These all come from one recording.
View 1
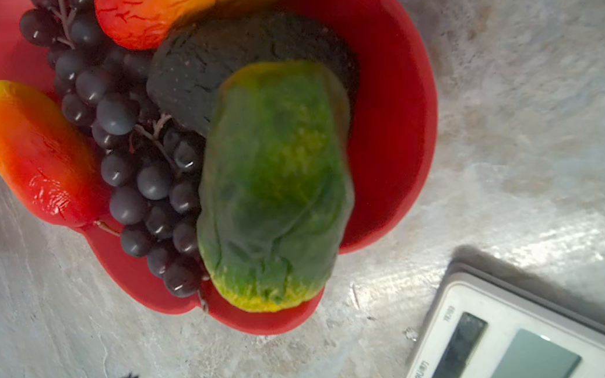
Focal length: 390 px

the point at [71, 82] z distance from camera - 20 centimetres
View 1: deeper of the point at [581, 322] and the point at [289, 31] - the point at [581, 322]
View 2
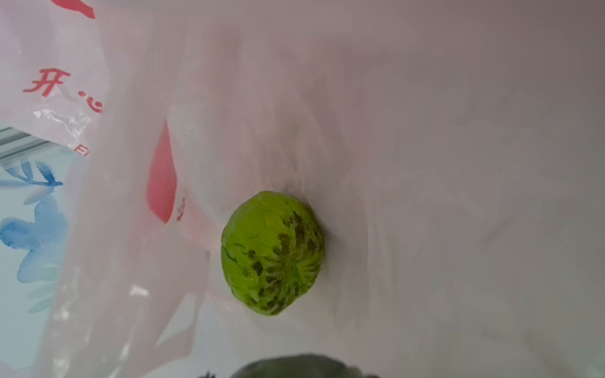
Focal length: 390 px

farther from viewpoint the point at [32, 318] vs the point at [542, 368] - the point at [32, 318]
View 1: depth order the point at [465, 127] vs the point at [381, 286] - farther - the point at [381, 286]
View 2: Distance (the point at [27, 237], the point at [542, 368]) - 62 centimetres
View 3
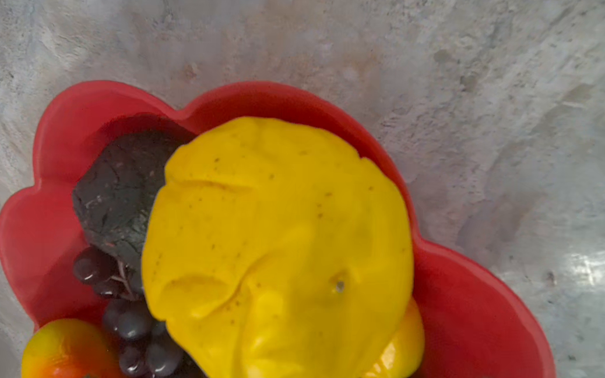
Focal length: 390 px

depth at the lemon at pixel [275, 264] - 8 centimetres
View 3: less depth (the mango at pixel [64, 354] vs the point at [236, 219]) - the point at [236, 219]
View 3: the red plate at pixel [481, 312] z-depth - 14 centimetres
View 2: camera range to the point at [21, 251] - 54 centimetres
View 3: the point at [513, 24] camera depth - 14 centimetres
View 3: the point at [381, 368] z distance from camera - 15 centimetres
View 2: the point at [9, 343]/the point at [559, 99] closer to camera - the point at [559, 99]
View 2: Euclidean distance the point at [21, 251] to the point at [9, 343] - 11 centimetres
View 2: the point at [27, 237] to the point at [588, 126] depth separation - 43 centimetres
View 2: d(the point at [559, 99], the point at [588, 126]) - 1 centimetre
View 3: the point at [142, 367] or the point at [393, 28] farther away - the point at [142, 367]
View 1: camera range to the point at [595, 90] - 14 centimetres
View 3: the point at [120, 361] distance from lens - 20 centimetres
